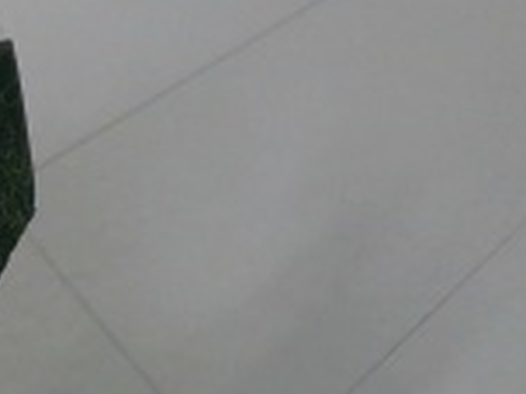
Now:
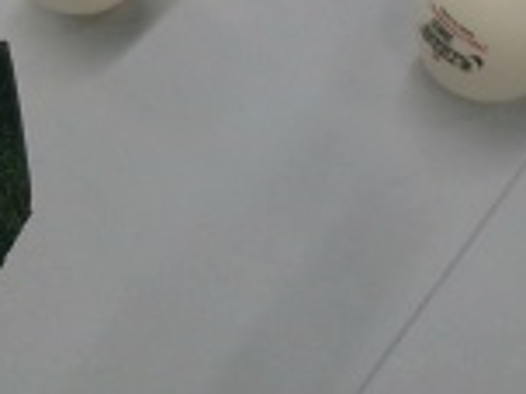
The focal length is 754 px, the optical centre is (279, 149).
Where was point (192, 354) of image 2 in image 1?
out of view
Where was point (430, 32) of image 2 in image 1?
out of view
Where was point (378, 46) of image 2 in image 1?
out of view
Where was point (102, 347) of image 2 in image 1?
out of view
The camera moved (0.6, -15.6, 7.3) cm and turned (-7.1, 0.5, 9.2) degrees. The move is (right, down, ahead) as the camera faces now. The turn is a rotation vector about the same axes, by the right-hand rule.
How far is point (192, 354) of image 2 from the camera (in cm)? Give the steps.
Match in image 1: out of view, so can't triangulate
Depth: about 17.3 cm
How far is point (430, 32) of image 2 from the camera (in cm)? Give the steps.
Match in image 1: out of view, so can't triangulate
Depth: about 18.8 cm
